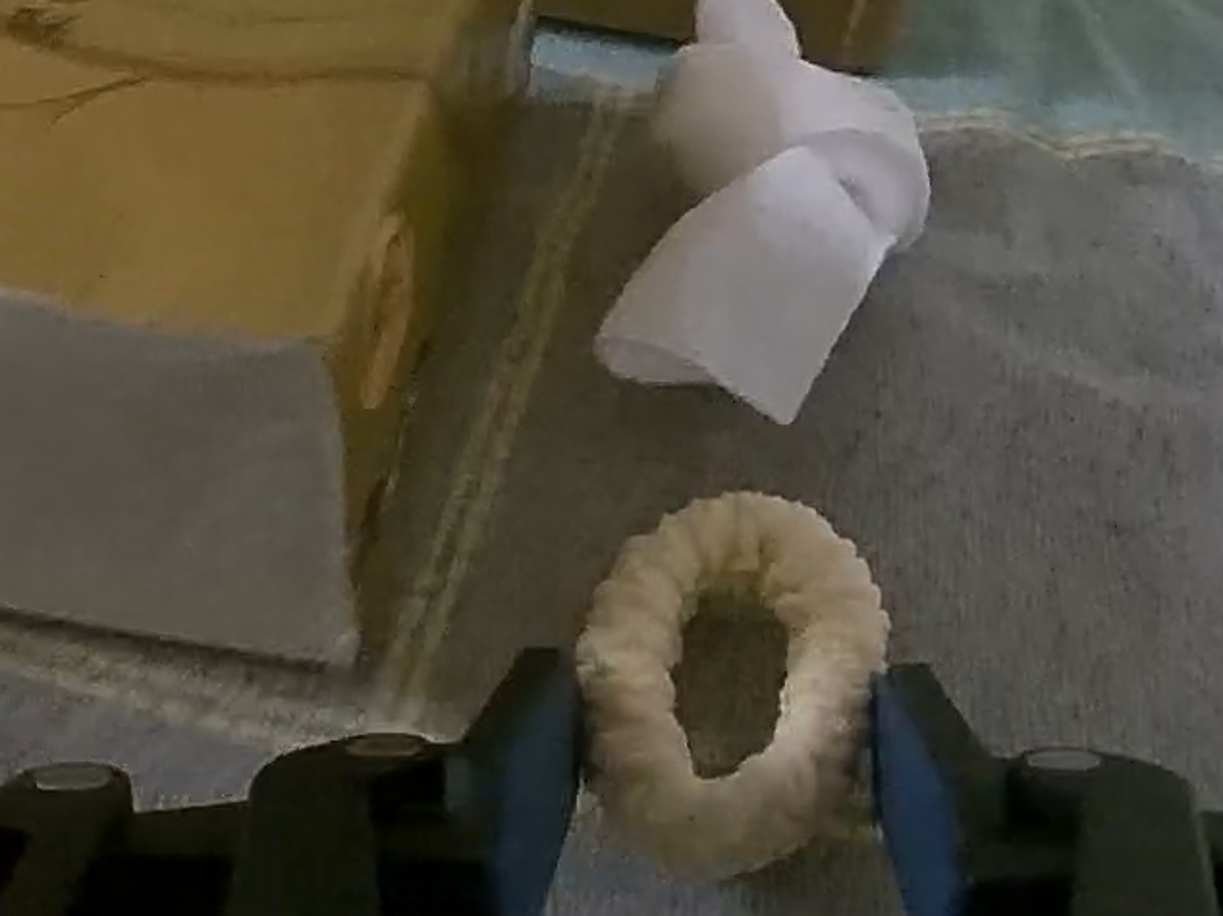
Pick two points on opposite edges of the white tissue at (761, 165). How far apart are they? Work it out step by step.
Actual span: about 4.5 cm
Edges: (654, 135), (926, 211)
Span in pixels = sqrt((926 - 654)^2 + (211 - 135)^2) = 282 px
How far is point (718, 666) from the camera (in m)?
0.174
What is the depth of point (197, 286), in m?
0.142
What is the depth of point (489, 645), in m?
0.184
